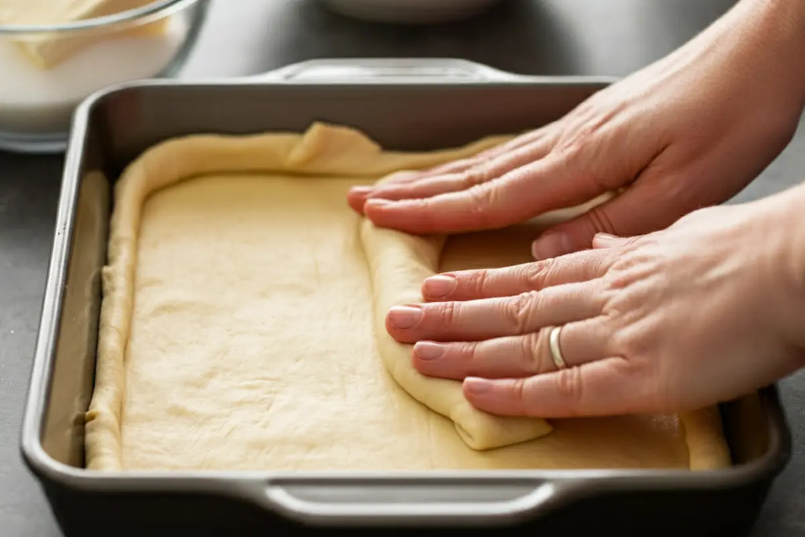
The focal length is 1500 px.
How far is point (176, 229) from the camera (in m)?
0.668
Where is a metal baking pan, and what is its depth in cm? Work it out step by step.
Pixel: (337, 500)
Opposite edges: (55, 229), (765, 494)
Span in pixels = √((765 - 55)² + (494 - 229)²) = 758 px
Real span ≈ 27.4 cm
Distance from the camera = focal length · real span / span in pixels = 1500 · 27.4 / 758 = 54.2 cm
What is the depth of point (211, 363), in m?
0.602
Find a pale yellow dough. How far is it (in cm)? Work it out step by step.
Pixel: (308, 327)
Opposite edges: (110, 260), (728, 463)
Span in pixels = √((728 - 110)² + (463 - 260)²) = 650 px
Real span ≈ 26.6 cm
Distance from the camera = focal length · real span / span in pixels = 1500 · 26.6 / 650 = 61.4 cm
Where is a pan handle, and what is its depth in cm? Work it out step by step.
Pixel: (415, 501)
Opposite edges: (260, 503), (574, 496)
Span in pixels = √((574 - 260)² + (503 - 496)²) = 314 px
Real span ≈ 10.5 cm
Distance from the camera = focal length · real span / span in pixels = 1500 · 10.5 / 314 = 50.2 cm
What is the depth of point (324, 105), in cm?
69.1
